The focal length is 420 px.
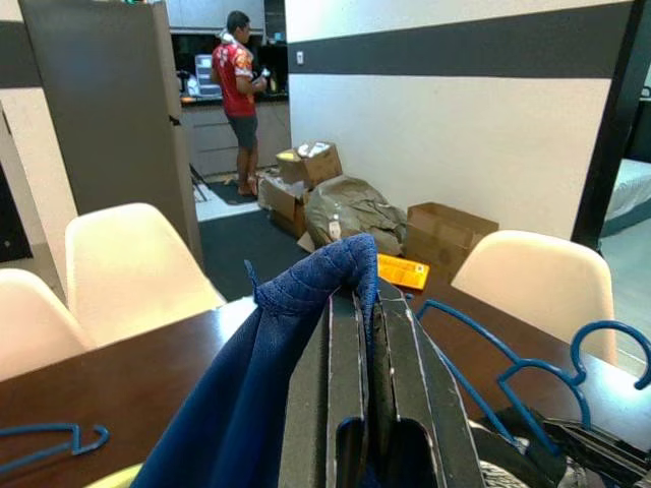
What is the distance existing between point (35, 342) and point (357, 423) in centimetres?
85.4

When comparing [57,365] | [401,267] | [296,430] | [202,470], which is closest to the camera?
[296,430]

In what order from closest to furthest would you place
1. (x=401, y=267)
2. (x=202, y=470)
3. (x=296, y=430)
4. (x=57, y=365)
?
(x=296, y=430)
(x=202, y=470)
(x=57, y=365)
(x=401, y=267)

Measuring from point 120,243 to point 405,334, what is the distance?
1.119m

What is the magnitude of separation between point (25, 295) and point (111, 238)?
330mm

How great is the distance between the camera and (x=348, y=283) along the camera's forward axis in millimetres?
94

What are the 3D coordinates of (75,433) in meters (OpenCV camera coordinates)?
(-0.303, 0.231, 0.496)

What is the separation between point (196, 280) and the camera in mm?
1150

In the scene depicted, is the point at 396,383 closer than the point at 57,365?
Yes

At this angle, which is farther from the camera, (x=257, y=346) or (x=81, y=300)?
(x=81, y=300)

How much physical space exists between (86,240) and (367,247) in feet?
3.609

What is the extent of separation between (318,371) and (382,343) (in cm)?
1.3

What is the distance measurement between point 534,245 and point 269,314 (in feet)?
2.795

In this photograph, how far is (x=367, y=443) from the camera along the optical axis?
6.6 cm

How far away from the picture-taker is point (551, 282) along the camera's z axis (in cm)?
81.2

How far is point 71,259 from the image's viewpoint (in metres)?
0.988

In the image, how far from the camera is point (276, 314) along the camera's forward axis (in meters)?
0.104

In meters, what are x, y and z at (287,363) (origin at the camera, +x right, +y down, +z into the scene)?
(-0.010, 0.030, 0.103)

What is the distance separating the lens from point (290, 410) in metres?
0.065

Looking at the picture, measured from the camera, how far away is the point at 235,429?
0.102 meters

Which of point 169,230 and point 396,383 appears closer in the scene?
point 396,383

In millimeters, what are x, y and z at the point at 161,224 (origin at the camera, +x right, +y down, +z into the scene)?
(-456, -50, 1133)

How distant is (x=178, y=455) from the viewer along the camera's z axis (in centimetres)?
9.9
